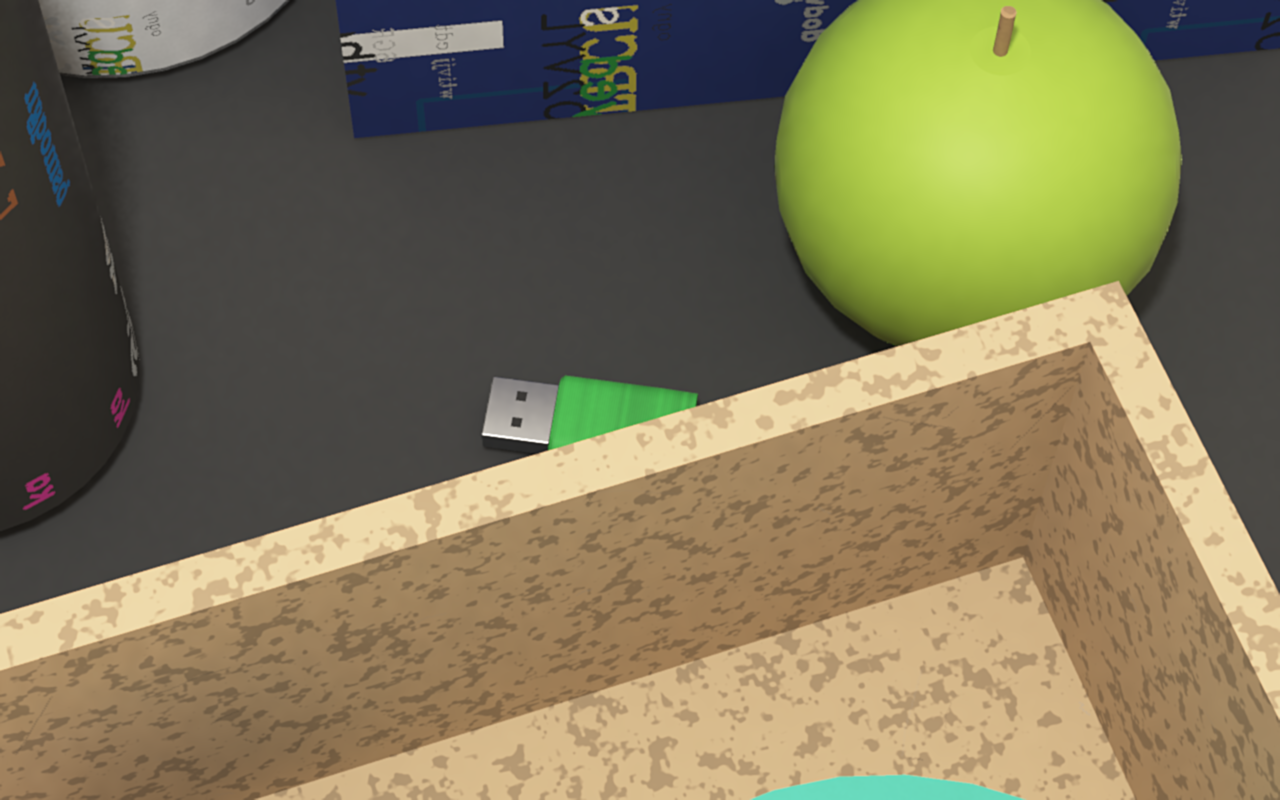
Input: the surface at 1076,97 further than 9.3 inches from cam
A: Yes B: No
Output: A
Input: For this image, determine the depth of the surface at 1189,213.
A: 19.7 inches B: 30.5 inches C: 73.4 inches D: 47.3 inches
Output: A
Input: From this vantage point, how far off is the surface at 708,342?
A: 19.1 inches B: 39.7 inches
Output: A
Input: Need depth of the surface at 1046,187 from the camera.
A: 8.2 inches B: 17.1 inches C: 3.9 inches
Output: B
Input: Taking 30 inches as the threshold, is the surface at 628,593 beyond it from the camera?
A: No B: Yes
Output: A
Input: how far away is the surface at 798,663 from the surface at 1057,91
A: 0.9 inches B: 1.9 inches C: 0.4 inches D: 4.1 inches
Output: D
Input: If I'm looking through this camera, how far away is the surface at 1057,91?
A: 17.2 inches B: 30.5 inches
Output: A
